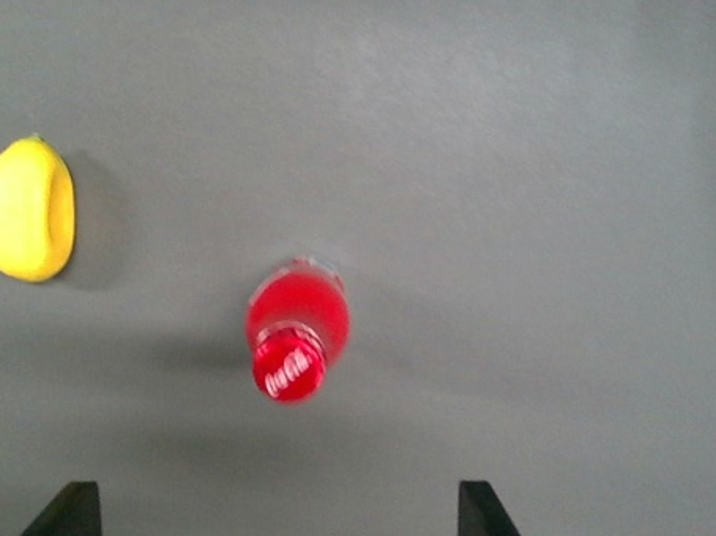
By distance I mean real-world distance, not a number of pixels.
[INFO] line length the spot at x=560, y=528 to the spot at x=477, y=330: 15.9 cm.
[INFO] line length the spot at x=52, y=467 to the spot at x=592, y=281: 39.0 cm.
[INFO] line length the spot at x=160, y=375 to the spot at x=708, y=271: 37.6 cm.
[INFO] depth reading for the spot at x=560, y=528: 43.7 cm.
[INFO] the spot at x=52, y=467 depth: 40.1 cm.
